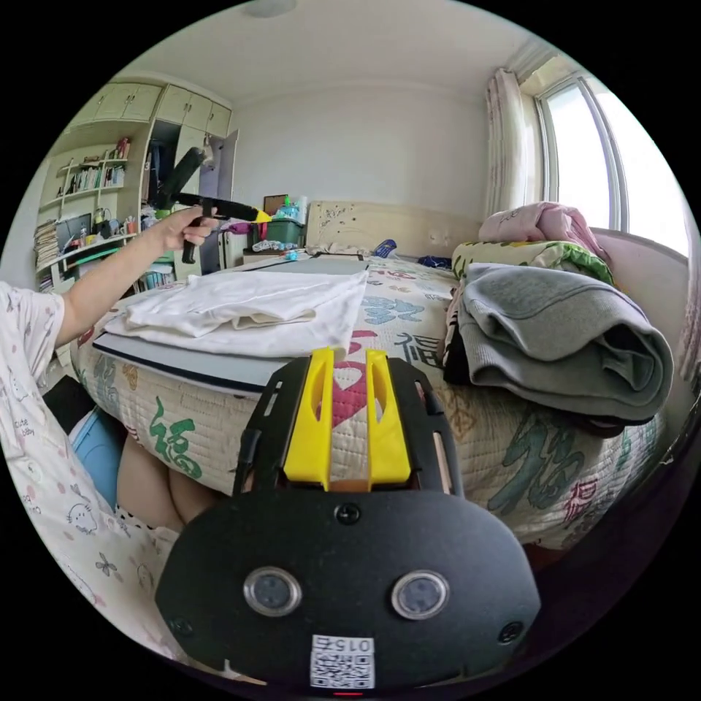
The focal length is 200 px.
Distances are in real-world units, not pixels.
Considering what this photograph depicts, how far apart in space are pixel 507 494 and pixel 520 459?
0.170ft

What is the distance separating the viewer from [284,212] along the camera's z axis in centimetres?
233.1

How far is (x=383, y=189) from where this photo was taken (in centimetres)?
214.0

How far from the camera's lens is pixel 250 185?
2.31 meters

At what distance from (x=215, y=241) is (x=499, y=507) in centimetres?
431.9

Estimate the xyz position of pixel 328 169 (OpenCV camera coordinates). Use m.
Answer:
(-0.292, -2.497, 2.107)

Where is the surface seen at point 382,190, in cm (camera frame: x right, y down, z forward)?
(43.0, -211.0, 214.5)

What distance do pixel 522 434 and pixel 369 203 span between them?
115.04 inches

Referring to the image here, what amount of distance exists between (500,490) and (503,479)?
17 mm

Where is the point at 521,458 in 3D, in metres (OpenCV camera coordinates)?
(0.231, 0.142, 0.198)

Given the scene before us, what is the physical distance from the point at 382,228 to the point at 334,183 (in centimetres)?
92.6

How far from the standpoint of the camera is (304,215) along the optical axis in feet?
8.11

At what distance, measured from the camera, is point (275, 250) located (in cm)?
234.9

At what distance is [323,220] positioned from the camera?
2489 millimetres

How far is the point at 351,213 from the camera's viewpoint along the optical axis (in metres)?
2.38

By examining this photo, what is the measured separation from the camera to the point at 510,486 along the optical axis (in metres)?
0.19

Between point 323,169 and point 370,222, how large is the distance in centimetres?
104.5

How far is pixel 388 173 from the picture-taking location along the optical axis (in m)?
2.01
